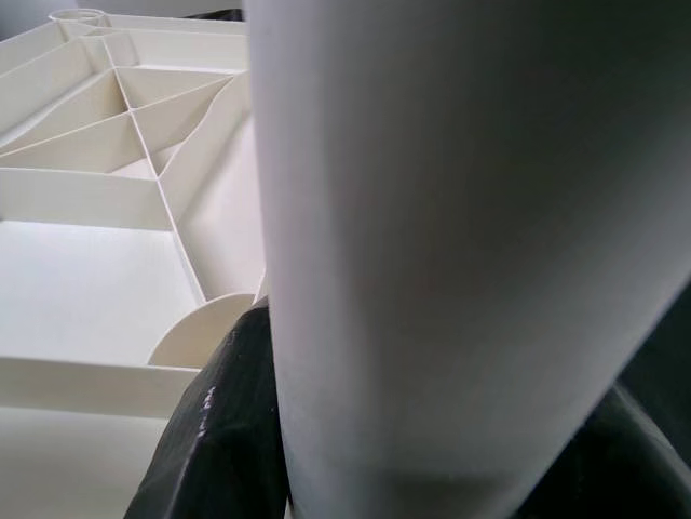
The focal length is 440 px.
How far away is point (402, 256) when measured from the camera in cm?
5.1

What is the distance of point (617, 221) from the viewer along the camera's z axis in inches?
1.86

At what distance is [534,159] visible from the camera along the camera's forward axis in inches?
1.74

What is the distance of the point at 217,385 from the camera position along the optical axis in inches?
2.30

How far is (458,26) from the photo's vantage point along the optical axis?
0.042m

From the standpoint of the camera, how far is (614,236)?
0.158 ft

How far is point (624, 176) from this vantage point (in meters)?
0.045

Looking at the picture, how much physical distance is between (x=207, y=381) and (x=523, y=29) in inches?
2.20

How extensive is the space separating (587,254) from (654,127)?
0.014 meters

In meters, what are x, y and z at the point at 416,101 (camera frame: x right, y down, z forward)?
(0.007, -0.015, 0.045)

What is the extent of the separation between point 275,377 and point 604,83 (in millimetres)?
51

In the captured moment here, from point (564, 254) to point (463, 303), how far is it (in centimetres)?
1.2

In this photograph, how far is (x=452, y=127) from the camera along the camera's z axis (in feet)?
0.146

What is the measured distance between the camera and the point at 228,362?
0.201 feet

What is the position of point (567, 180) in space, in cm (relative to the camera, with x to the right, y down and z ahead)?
(2.3, -0.7, 4.5)

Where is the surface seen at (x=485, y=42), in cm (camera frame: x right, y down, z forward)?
(1.3, -2.0, 4.2)
